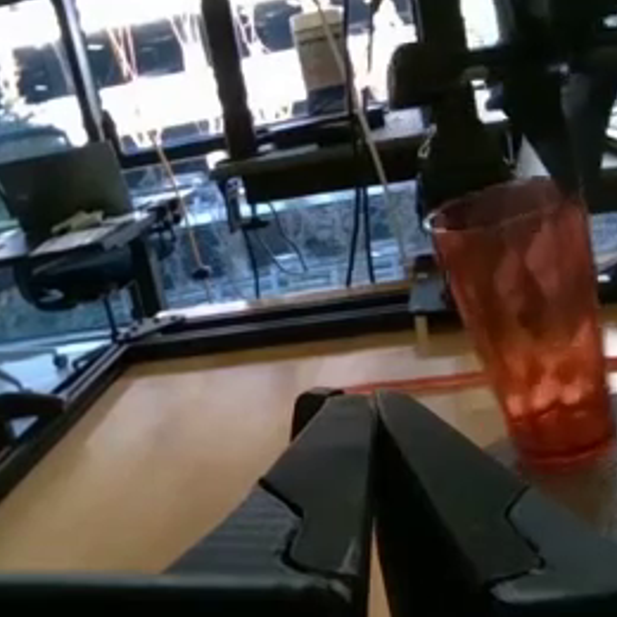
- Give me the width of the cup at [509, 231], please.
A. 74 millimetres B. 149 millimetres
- A.
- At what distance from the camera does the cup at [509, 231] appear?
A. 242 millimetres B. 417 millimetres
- B.
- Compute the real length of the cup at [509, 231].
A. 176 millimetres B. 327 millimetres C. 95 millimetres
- A.
